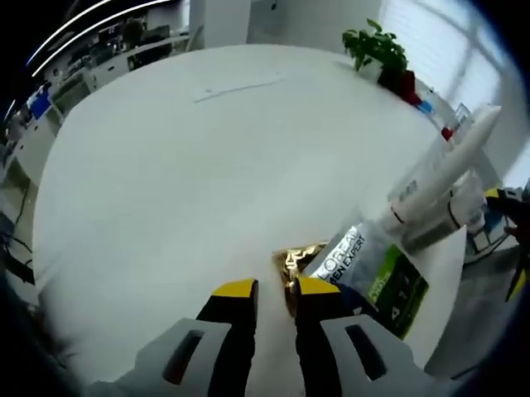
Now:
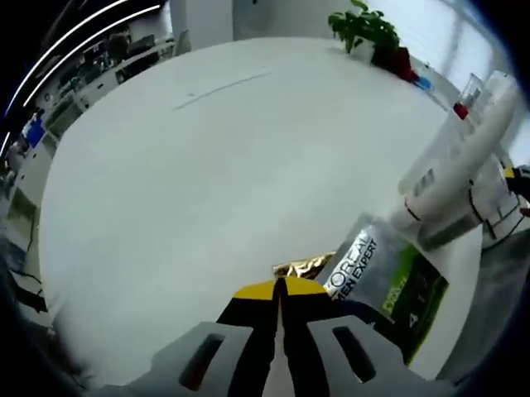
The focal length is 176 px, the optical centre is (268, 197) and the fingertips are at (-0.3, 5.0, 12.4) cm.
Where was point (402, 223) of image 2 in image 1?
[389, 225]
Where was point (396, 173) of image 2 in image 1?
[387, 183]
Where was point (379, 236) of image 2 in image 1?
[367, 234]
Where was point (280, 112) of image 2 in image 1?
[289, 119]
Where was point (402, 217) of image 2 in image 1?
[389, 220]
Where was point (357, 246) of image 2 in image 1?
[347, 239]
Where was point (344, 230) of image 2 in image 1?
[338, 223]
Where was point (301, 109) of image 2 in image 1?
[308, 119]
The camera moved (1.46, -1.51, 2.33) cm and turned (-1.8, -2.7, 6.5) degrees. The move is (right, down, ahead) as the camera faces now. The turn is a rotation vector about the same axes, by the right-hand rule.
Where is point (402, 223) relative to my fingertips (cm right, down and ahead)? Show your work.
Match in image 1: (389, 225)
Lens distortion: too large to triangulate
Estimated depth ≈ 13.4 cm
Right of the camera ≈ 13.2 cm
Down from the camera ≈ 2.6 cm
Offset = (right, down, depth) - fingertips = (13.2, 2.6, 13.4) - (-0.3, 5.0, 12.4) = (13.5, -2.4, 1.0) cm
Between the fingers? no
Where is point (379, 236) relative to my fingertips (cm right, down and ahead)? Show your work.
Match in image 1: (367, 234)
Lens distortion: too large to triangulate
Estimated depth ≈ 13.8 cm
Right of the camera ≈ 10.4 cm
Down from the camera ≈ 3.7 cm
Offset = (right, down, depth) - fingertips = (10.4, 3.7, 13.8) - (-0.3, 5.0, 12.4) = (10.7, -1.3, 1.4) cm
Between the fingers? no
